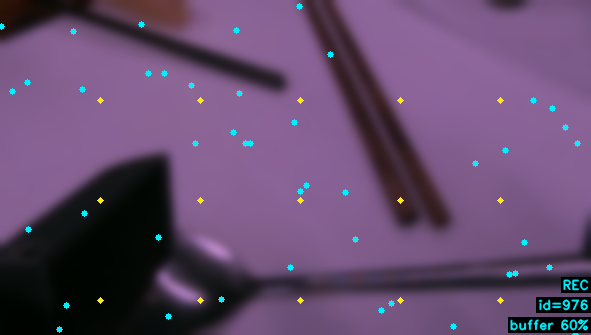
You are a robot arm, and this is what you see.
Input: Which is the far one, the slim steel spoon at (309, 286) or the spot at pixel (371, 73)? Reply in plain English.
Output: The spot at pixel (371, 73), I'd say.
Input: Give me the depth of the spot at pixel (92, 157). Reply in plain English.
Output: The spot at pixel (92, 157) sits about 19.7 centimetres away.
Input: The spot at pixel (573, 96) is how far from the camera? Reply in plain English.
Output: Roughly 16.6 centimetres.
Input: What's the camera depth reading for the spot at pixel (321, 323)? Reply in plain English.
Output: Roughly 13.6 centimetres from the viewpoint.
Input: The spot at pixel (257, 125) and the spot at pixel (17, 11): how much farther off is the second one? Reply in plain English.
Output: Estimated 7.5 centimetres.
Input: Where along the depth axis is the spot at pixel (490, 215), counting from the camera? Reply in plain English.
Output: The camera is 14.5 centimetres from the spot at pixel (490, 215).
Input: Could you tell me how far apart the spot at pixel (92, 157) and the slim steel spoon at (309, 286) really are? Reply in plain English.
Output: It's about 11.2 centimetres.
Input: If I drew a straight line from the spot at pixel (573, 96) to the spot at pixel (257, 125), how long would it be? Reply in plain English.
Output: Just about 12.7 centimetres.
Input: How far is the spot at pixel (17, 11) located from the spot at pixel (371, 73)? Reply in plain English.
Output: Approximately 21.0 centimetres.
